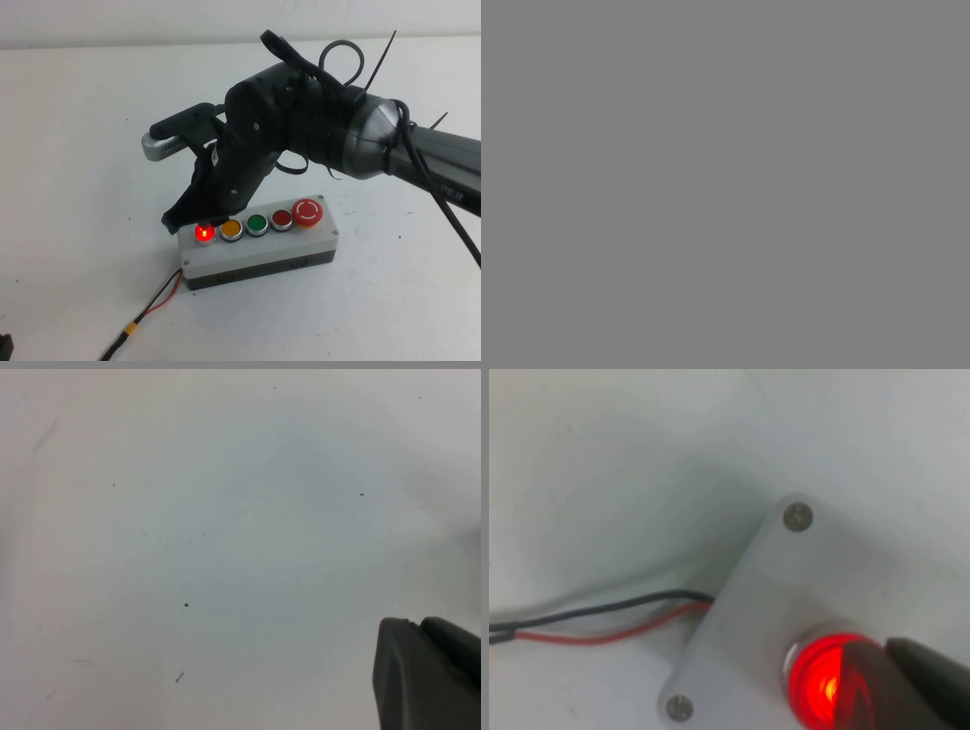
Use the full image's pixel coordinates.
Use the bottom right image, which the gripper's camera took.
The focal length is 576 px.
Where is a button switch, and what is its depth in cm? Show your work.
Location: (816, 687)
Opposite edges: (804, 725), (834, 633)
Size in the image = √((834 − 804)² + (725 − 633)²) = 97 px
Physical size ≈ 2.3 cm
Distance = focal length × physical size / size in the image = 576 × 2.3 / 97 = 13.7 cm
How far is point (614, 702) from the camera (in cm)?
23.2
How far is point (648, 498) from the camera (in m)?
0.227
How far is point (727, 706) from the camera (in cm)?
15.8
